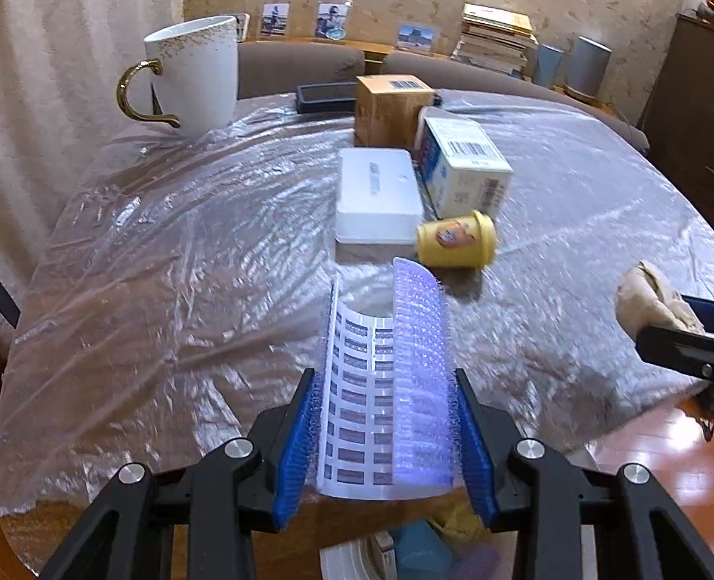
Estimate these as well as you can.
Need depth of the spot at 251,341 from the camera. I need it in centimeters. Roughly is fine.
18 centimeters

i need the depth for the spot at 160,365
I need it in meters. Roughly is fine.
0.17 meters

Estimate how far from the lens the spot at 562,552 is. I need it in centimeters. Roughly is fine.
4 centimeters

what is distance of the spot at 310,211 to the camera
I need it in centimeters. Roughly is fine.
25 centimeters

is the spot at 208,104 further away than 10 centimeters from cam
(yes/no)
yes

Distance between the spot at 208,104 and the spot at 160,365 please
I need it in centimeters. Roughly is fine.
25 centimeters

